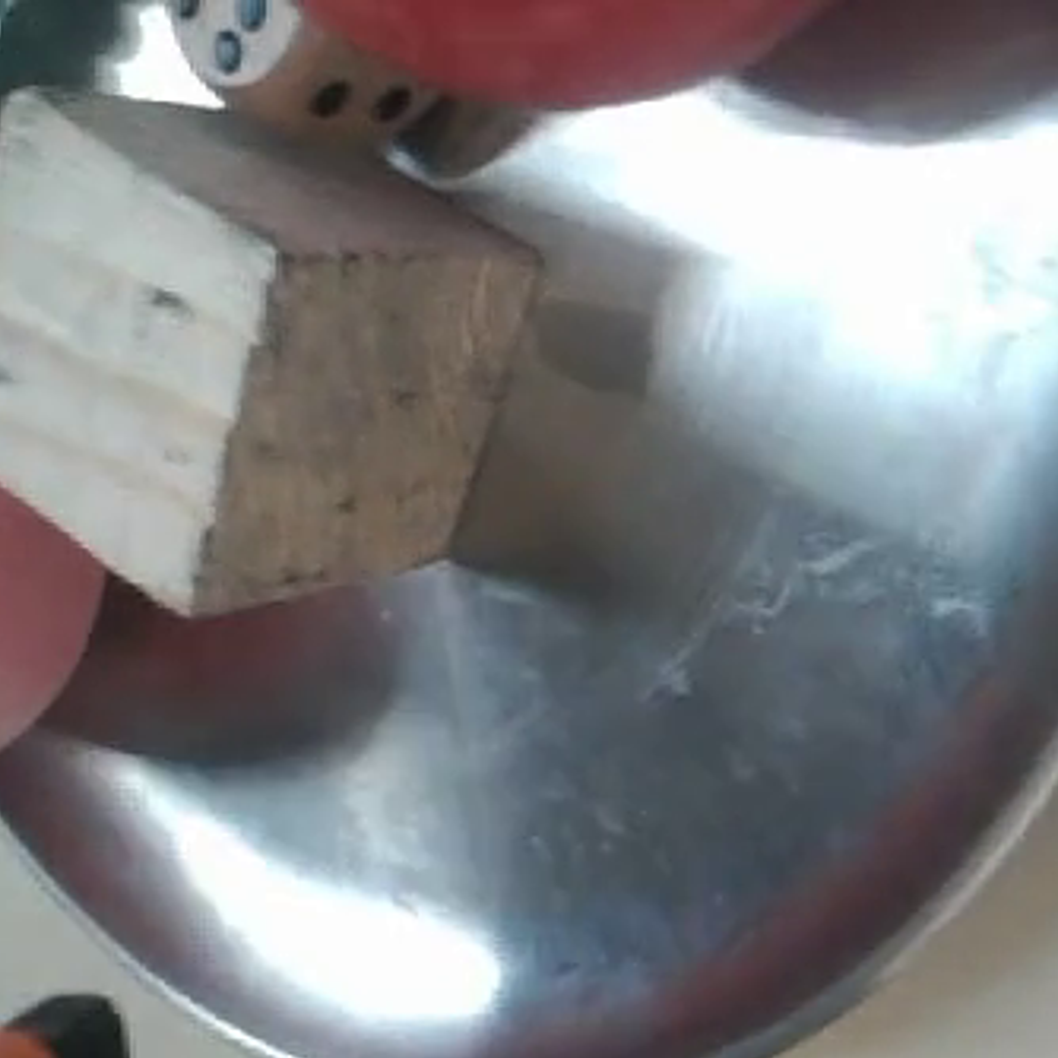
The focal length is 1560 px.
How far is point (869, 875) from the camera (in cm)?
20.0
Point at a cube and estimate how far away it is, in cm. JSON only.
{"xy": [226, 353], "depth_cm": 18.7}
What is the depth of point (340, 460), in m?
0.208
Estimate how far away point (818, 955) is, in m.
0.203
